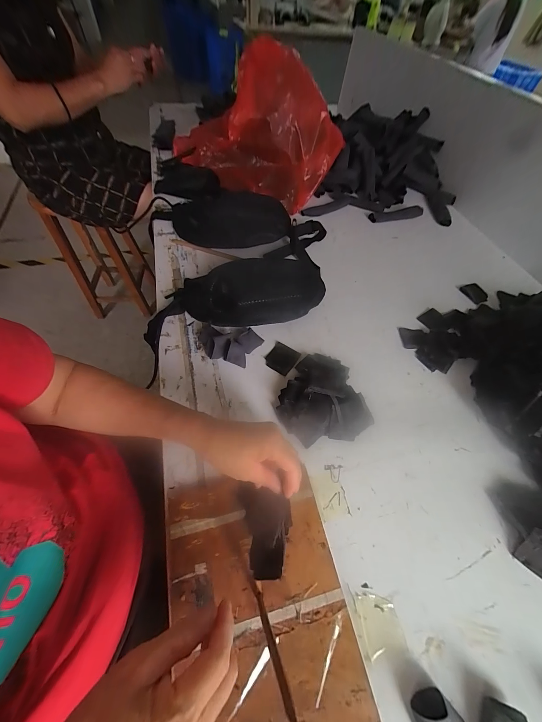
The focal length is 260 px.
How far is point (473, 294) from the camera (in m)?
0.574
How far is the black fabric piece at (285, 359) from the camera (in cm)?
45.7
